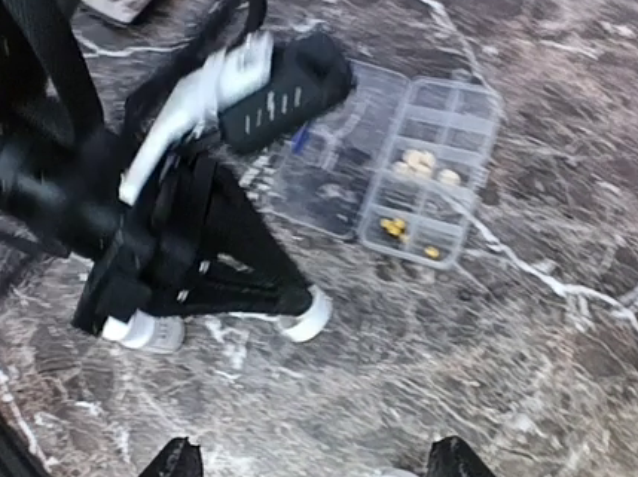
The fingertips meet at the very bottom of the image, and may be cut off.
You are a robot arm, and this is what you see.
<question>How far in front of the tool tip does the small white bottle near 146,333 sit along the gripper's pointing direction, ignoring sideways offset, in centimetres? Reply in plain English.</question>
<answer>In the pointing direction, the distance still to close between the jaws and the small white bottle near 146,333 is 19.7 centimetres.</answer>
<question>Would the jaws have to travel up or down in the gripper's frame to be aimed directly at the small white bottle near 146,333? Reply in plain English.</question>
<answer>To aim directly at the small white bottle near 146,333, the end effector must shift, in its own frame, down.</answer>
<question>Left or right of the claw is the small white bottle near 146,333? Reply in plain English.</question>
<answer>The small white bottle near 146,333 is positioned to the gripper's left.</answer>
